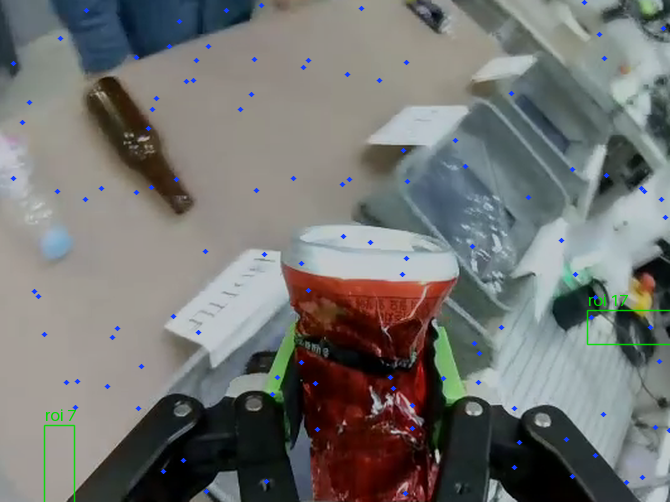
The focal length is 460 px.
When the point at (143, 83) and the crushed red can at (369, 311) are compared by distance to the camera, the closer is the crushed red can at (369, 311).
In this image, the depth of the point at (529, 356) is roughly 78.8 centimeters.
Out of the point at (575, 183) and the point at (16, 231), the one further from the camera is the point at (575, 183).
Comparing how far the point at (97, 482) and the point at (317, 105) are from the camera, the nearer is the point at (97, 482).
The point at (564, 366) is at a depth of 82.0 centimeters.
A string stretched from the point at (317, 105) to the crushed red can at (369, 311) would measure 58.0 centimeters.
